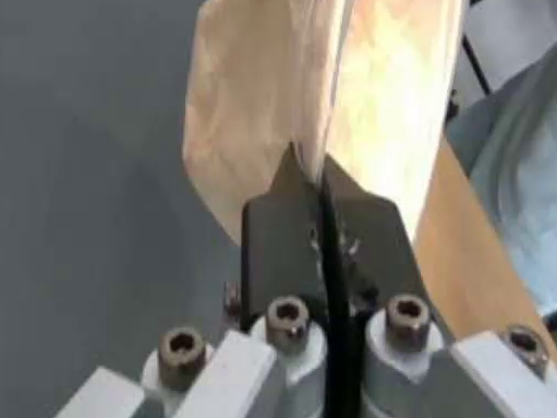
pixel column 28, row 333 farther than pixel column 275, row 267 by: 14 centimetres
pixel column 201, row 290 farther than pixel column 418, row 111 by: 11 centimetres
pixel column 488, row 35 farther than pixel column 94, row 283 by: 264 centimetres
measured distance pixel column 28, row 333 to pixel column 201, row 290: 11 centimetres
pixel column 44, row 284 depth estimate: 26 centimetres
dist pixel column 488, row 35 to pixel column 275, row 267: 313 centimetres
